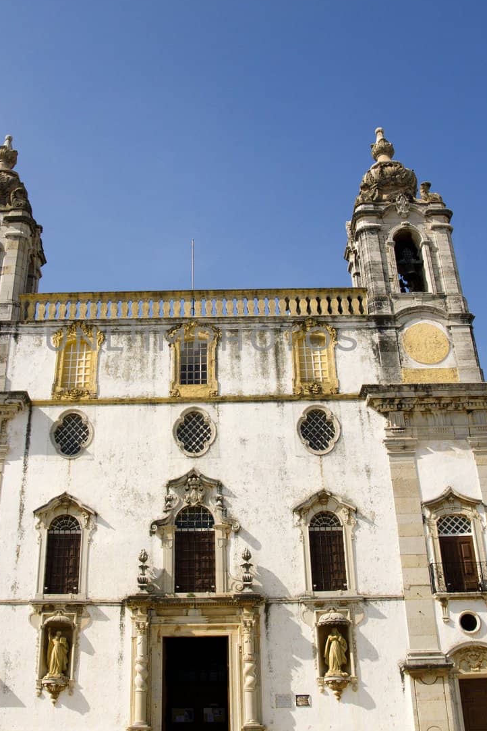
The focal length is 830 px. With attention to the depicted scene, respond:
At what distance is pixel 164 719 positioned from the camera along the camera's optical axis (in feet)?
65.8

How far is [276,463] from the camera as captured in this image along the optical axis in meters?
21.7

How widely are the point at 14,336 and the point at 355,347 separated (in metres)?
9.57

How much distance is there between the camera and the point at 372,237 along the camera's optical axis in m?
24.9

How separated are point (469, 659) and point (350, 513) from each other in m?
4.22

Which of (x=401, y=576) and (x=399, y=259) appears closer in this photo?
(x=401, y=576)

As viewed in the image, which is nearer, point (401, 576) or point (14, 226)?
point (401, 576)

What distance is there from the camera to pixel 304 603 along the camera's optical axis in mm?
20262

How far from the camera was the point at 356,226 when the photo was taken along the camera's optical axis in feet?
83.8

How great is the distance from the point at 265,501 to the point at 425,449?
4.41 meters

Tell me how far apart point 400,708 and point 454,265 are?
12.2 metres

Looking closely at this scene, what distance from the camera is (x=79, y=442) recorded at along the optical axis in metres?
21.9

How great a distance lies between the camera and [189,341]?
2322cm

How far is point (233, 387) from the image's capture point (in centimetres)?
2263

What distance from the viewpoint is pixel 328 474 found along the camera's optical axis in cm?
2167

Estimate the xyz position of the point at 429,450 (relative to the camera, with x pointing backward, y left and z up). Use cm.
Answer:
(-2198, -479, -219)

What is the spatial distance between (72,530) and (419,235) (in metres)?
13.3

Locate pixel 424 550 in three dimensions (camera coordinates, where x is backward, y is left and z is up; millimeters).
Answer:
(-20786, -4397, -4493)

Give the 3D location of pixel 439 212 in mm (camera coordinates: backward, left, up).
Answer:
(-25346, -5890, 4597)

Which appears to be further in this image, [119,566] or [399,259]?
[399,259]

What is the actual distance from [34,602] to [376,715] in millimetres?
8370
